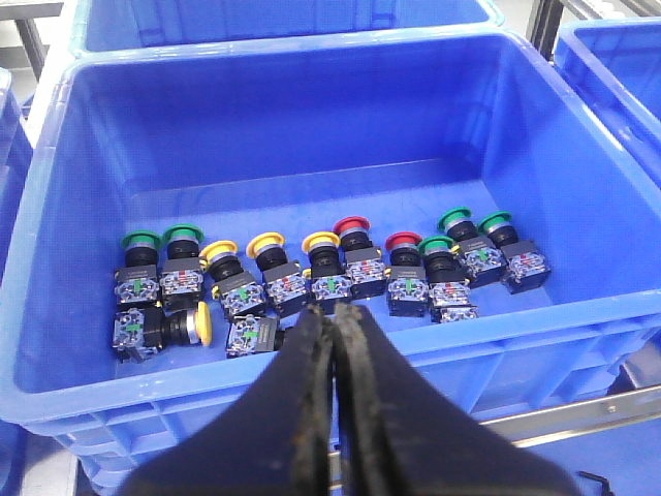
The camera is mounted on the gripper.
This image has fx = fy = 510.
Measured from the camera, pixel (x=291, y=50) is 47 centimeters away.
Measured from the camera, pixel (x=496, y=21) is 51 centimeters away.
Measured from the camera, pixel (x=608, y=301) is 30 centimeters away.
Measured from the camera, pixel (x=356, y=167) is 60 centimeters away.
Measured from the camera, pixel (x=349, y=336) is 10 centimeters away.
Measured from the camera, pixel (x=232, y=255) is 48 centimeters away.
